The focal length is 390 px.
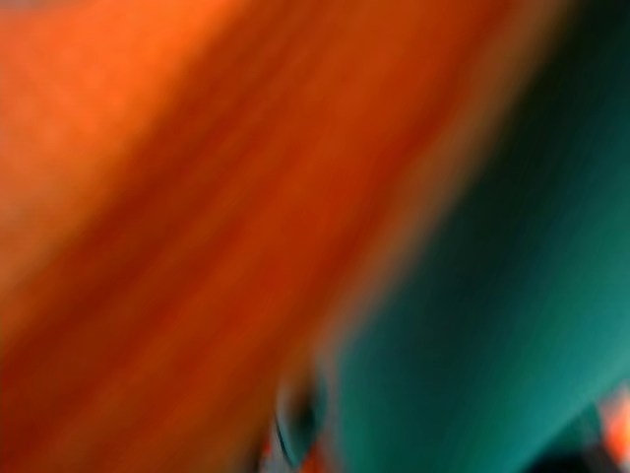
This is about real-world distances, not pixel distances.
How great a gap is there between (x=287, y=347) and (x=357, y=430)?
0.077 ft

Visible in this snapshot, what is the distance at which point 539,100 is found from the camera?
6.1 centimetres

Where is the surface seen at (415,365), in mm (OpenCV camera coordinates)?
(17, 21, 64)

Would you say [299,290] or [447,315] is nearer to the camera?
[447,315]

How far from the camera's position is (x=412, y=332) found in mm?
65

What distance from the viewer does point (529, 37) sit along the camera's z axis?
2.57 inches

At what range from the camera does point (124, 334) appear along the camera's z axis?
0.092m

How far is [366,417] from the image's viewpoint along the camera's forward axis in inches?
2.66

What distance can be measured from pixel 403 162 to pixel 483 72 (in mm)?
23

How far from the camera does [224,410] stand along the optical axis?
0.087 m

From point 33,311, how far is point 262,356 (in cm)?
5.7

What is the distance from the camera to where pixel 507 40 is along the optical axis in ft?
0.226

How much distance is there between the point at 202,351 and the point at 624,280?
81 millimetres

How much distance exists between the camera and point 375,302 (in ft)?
0.238

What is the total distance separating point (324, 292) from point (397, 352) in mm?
22

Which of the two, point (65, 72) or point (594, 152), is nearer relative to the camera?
point (594, 152)

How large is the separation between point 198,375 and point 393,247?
0.054 metres

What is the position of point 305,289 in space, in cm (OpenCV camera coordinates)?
(-0.1, 1.2, 8.8)

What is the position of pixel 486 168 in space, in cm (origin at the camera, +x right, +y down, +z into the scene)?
(3.0, -1.1, 6.6)

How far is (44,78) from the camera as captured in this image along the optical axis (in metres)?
0.093

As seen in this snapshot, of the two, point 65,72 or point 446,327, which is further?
point 65,72
